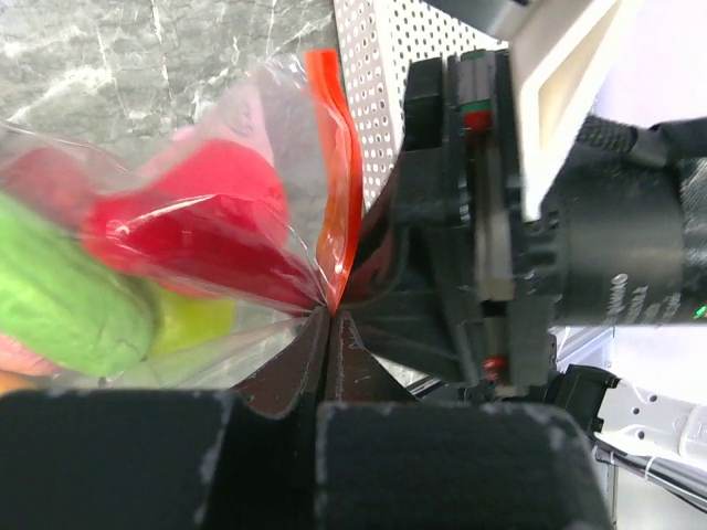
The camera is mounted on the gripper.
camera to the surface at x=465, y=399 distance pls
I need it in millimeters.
Around 480 mm.
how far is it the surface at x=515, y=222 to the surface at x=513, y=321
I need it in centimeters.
About 3.2 cm, straight-line.
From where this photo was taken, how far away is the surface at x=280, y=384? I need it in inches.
The surface at x=280, y=384 sits about 3.3 in away.
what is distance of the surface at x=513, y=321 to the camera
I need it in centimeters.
Estimated at 11.3 cm.
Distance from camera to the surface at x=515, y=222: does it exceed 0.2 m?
no
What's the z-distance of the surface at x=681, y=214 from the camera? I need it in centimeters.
I'd estimate 10.0 cm.
